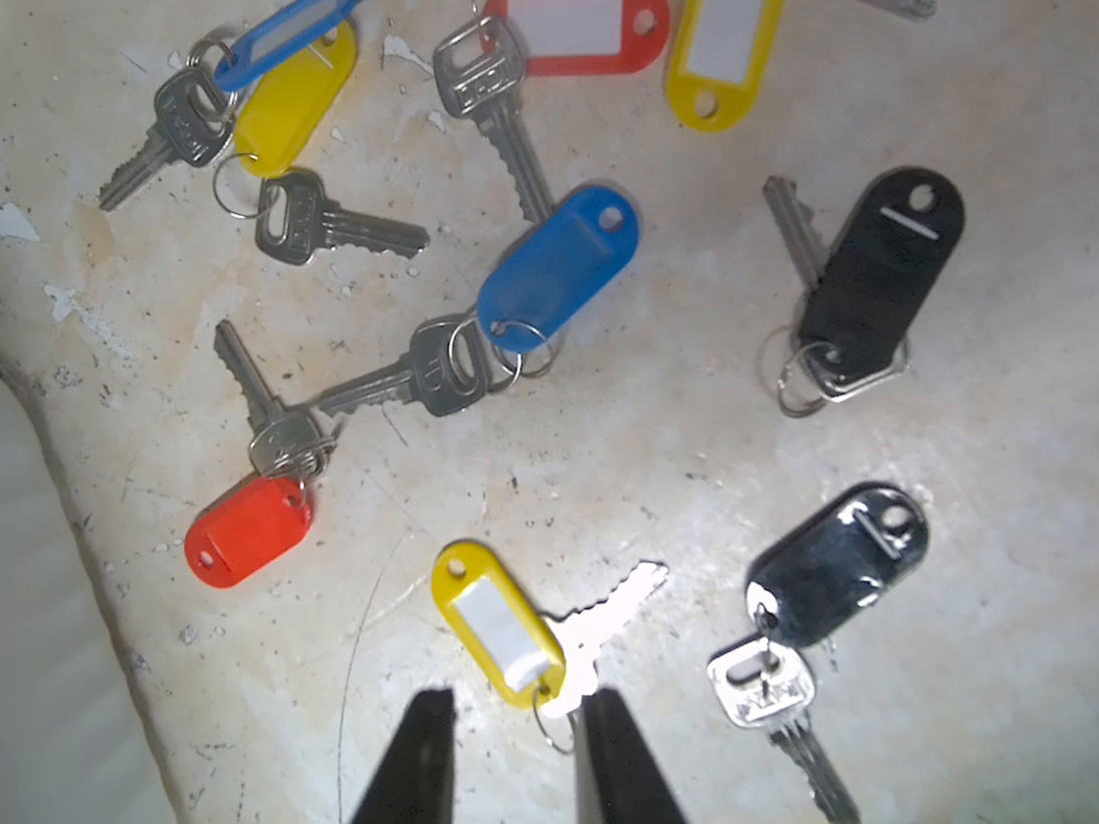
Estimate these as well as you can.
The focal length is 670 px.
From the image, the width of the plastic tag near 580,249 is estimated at 0.022 m.
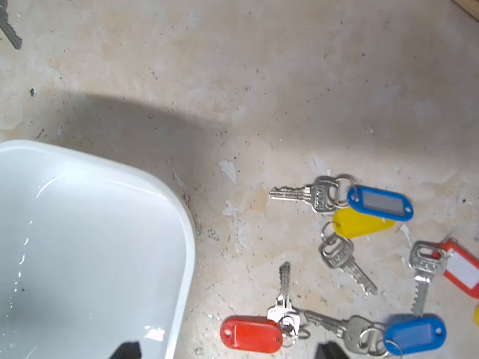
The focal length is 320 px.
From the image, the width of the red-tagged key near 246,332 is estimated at 0.025 m.
